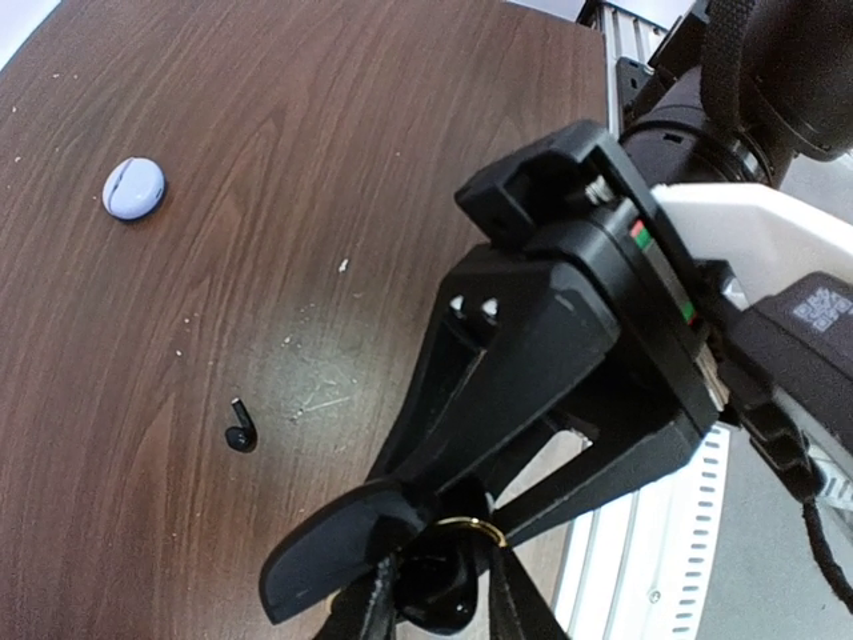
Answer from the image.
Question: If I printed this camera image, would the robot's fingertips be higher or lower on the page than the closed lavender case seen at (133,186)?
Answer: The robot's fingertips are lower in the camera image.

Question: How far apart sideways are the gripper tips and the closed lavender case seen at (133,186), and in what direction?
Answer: Best guess: 22.5 centimeters to the left.

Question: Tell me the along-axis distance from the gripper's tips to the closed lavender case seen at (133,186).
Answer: Roughly 22.0 centimeters ahead of the tips.

